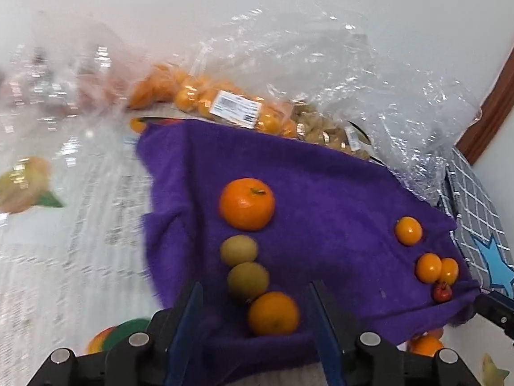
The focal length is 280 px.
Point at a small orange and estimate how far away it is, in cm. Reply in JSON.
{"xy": [273, 312], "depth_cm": 15.1}
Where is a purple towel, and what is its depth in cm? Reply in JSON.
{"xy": [325, 193], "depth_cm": 30.2}
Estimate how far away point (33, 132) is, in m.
0.18
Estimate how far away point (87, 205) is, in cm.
18.8
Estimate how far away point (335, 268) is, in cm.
23.1
